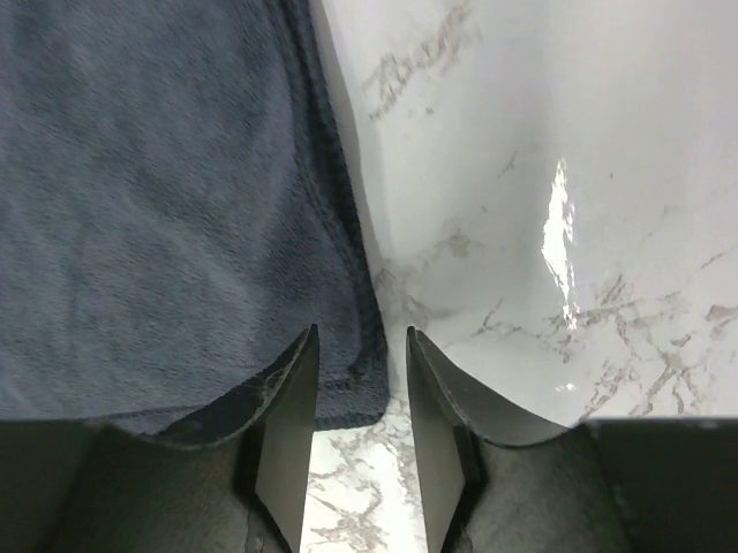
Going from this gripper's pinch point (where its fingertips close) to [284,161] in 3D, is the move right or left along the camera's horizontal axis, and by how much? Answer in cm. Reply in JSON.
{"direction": "left", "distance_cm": 2.5}

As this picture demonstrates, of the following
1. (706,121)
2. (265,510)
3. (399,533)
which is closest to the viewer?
(265,510)

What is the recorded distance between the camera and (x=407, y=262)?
150 millimetres

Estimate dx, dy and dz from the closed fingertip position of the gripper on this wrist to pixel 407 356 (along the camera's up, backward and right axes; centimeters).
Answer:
(-0.6, -0.6, 1.6)

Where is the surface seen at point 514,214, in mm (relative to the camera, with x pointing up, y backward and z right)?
(19, -135, 45)

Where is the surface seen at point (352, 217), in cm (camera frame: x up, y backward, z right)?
(2.0, -14.8, -0.5)

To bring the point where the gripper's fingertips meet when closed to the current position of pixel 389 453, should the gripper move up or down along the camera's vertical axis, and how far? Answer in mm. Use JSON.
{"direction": "down", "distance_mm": 49}

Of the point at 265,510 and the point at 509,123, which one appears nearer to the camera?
the point at 265,510

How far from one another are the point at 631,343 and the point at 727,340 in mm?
25

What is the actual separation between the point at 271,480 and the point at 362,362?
0.287 feet

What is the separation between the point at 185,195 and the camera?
6.39 inches

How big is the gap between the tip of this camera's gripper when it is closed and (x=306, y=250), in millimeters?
36

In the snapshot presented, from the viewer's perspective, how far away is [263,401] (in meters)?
0.09

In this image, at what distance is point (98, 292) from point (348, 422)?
0.12 m

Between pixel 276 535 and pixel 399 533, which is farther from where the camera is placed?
pixel 399 533

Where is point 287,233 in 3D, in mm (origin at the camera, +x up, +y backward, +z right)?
(15, -155, -27)

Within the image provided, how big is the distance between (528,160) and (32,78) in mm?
174

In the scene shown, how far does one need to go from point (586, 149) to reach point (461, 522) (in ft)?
0.34

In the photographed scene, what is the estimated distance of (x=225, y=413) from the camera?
0.270 ft

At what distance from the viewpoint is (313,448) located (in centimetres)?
18.8

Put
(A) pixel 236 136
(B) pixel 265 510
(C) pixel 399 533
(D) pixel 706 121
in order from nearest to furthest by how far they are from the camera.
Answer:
(B) pixel 265 510, (D) pixel 706 121, (A) pixel 236 136, (C) pixel 399 533

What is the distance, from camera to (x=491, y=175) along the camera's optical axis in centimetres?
13.4

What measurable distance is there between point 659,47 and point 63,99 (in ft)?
0.62

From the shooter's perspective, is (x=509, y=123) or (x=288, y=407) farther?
(x=509, y=123)

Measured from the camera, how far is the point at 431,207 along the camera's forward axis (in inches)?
5.57

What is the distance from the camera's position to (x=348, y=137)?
14.1 centimetres

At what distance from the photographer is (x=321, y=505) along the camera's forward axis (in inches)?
7.79
